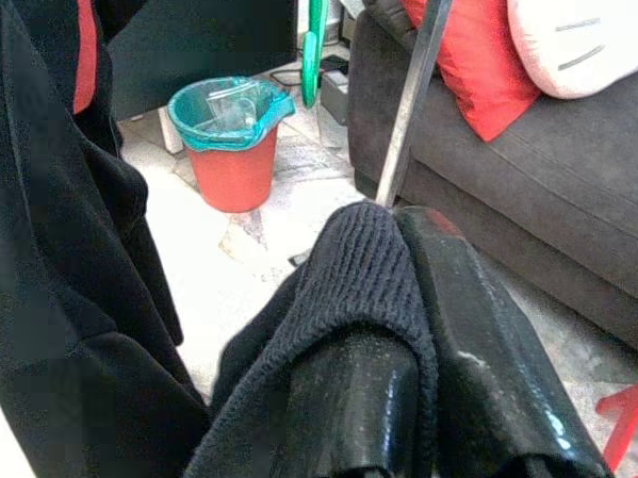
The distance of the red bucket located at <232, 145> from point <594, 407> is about 87.2 centimetres.
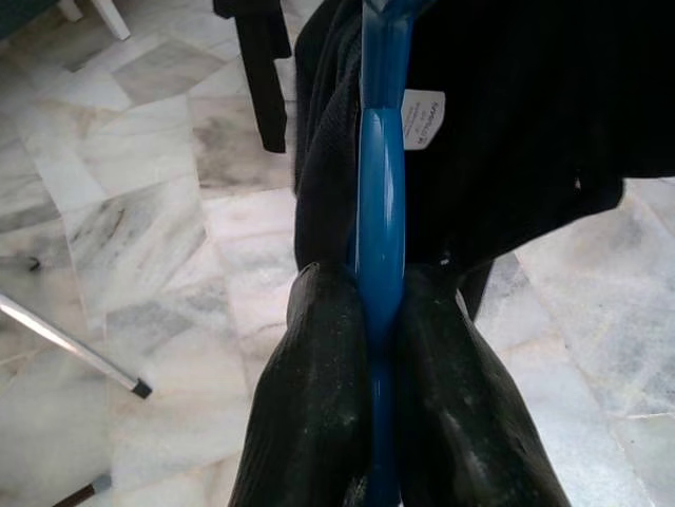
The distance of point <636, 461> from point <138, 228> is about 106.4 centimetres.
